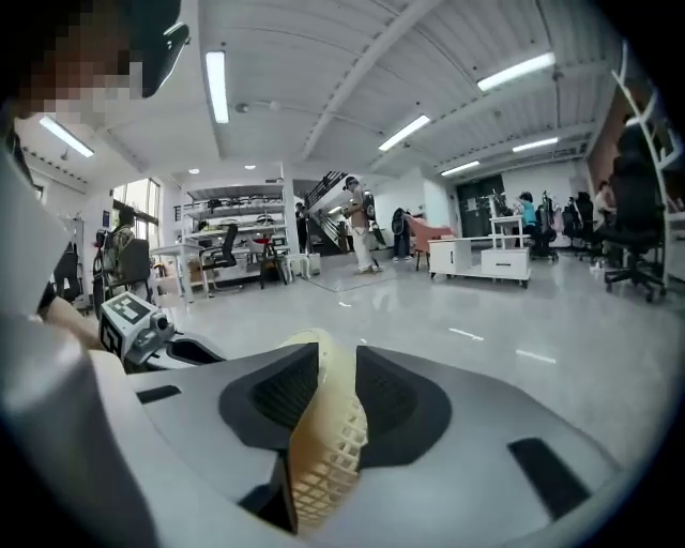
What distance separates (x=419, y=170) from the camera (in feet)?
13.541

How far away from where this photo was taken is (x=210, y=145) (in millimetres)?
2114

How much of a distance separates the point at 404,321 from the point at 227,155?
448.1cm

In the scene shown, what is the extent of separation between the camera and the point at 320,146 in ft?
10.671

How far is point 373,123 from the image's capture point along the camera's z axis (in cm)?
256.9

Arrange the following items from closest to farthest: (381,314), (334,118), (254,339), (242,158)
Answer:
(254,339) → (381,314) → (334,118) → (242,158)

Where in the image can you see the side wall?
[326, 470]

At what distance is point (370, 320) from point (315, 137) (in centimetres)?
347.9

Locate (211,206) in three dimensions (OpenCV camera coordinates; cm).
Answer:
(-226.5, -109.2, 232.1)

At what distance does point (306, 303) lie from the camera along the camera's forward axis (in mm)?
1379

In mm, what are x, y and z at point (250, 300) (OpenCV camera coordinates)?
(-971, 361, 1633)

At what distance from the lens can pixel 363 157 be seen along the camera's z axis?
3918mm

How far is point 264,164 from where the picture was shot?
318.6 centimetres

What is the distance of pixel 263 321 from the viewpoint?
1.035m

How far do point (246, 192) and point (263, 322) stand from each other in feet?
9.859

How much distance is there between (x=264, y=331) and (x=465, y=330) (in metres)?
1.083

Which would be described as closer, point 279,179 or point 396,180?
point 279,179

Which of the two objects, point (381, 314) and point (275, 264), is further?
point (275, 264)
